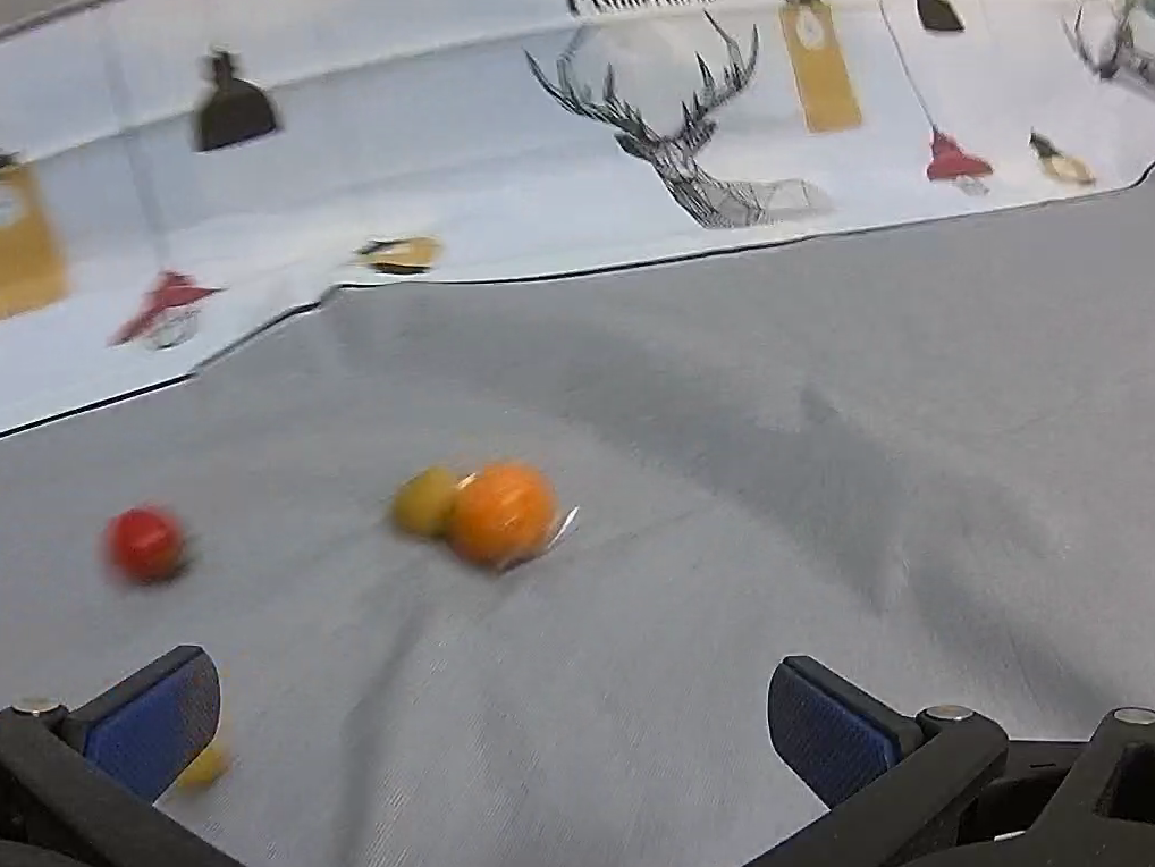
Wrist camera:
[request] Report the point-to-point distance between the small orange @ column 499, row 519 and the grey cloth @ column 1047, row 468.
[reply] 23.7 cm
[request] Is the small orange @ column 499, row 519's width bigger than 6 cm?
[reply] No
